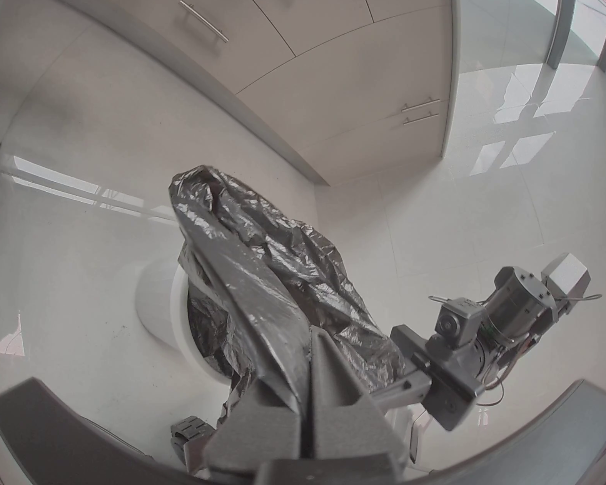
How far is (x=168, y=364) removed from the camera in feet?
1.10

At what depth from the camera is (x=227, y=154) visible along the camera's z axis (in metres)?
0.60

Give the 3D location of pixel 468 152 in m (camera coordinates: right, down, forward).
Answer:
(0.891, -0.462, 0.803)

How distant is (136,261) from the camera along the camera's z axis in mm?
328

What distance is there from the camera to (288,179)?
0.96 meters

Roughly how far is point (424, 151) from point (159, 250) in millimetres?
1143

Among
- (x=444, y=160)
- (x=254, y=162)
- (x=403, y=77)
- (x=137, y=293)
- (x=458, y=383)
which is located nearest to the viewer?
(x=458, y=383)

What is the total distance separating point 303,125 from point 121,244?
67.7cm

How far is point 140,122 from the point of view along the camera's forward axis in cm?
34.0

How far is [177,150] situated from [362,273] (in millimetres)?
964

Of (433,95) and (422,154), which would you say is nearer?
(433,95)

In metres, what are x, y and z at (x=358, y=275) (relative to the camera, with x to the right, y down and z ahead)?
(0.294, 0.177, 1.037)

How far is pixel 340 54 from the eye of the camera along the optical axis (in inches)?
15.44

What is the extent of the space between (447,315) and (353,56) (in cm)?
62.3

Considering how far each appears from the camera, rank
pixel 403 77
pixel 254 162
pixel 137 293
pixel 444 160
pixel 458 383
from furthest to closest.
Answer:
1. pixel 444 160
2. pixel 254 162
3. pixel 403 77
4. pixel 137 293
5. pixel 458 383

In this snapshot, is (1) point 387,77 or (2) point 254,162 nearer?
(1) point 387,77

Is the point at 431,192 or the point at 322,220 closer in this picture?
the point at 431,192

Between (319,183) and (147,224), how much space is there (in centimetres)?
103.0

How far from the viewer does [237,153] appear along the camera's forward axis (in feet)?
2.13

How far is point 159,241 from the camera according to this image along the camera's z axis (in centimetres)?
38.0

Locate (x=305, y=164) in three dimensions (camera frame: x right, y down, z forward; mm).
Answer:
(12, -421, 1033)

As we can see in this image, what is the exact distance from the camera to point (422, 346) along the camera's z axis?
0.495ft

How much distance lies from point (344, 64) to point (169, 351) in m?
0.84
